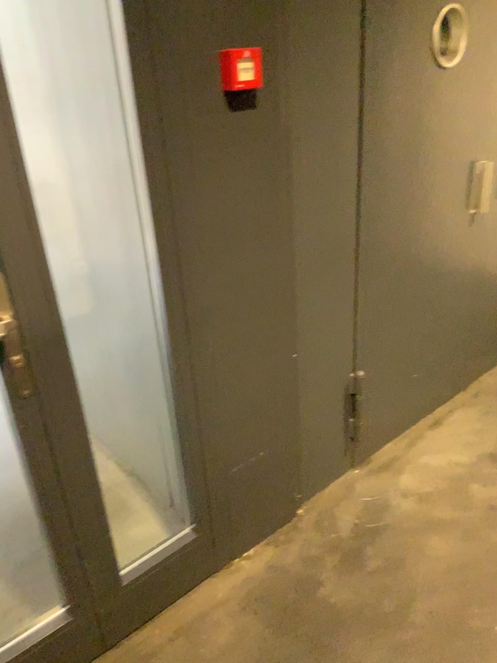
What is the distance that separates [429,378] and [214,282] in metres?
1.46

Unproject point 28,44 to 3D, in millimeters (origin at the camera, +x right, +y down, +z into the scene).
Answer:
(-685, -877, 1719)

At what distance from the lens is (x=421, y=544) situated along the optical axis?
187 centimetres

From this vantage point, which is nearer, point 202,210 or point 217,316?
point 202,210

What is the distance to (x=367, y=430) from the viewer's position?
2277 mm

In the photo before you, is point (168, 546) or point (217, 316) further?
point (168, 546)

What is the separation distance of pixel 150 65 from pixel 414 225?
49.3 inches

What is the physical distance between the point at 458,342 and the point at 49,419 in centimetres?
202

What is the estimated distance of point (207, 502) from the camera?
171cm

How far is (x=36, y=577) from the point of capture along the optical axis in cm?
184

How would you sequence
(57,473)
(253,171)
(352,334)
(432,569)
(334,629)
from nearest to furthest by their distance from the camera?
1. (57,473)
2. (253,171)
3. (334,629)
4. (432,569)
5. (352,334)

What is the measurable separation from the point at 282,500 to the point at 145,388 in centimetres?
64

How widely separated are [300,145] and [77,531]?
120 centimetres

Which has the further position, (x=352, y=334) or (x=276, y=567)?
(x=352, y=334)

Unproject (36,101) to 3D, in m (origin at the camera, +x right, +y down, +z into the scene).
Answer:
(-0.69, -0.73, 1.78)

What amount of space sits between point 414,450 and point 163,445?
1115 mm

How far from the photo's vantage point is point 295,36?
4.72 feet

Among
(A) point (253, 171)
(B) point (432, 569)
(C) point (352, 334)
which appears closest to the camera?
(A) point (253, 171)

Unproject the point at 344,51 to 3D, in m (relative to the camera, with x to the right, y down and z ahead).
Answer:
(0.28, -0.78, 1.58)

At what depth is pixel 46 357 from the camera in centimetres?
121

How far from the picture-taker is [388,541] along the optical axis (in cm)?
189

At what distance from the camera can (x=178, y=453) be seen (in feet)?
5.17

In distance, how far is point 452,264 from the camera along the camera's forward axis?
238 cm
